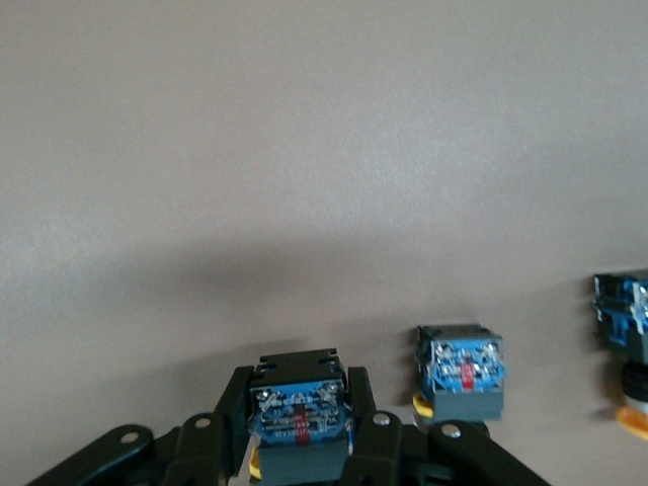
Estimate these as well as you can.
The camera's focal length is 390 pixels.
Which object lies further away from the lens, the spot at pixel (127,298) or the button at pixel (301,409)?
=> the spot at pixel (127,298)
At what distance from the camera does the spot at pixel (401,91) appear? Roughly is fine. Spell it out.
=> nineteen centimetres
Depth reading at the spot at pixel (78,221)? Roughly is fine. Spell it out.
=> twenty centimetres
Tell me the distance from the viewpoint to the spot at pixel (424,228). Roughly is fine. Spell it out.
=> twenty centimetres
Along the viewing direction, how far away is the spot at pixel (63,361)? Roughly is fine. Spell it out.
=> twenty centimetres
